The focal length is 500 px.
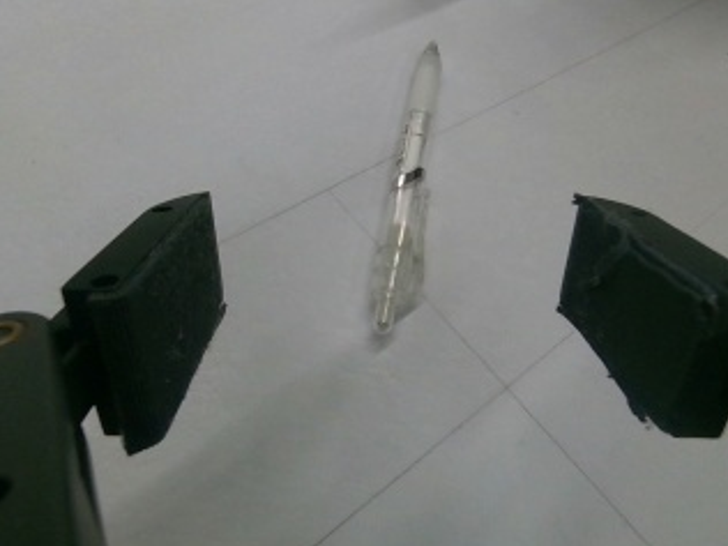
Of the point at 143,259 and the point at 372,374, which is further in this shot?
the point at 372,374

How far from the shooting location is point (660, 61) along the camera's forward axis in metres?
0.25

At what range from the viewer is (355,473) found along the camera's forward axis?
0.437 ft

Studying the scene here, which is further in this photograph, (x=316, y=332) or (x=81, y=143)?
(x=81, y=143)

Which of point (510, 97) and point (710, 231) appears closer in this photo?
point (710, 231)

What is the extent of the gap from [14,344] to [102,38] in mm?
202

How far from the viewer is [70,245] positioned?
0.533 ft

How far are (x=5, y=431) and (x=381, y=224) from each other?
5.38 inches

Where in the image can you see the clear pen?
(402, 215)

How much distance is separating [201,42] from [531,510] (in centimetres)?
22.5

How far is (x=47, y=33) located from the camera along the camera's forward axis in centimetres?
21.9

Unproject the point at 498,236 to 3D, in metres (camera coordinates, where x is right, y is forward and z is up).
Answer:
(0.049, 0.181, 0.013)

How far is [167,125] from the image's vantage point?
195 millimetres

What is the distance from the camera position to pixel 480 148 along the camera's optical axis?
0.669 ft

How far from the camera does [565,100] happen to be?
0.742 ft

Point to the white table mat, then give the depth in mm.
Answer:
[44,102], 196 mm

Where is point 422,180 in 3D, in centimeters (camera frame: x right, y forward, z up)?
(2.3, 19.2, 3.5)

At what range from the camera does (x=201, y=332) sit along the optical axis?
3.97 inches

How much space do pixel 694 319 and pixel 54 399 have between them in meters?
0.09
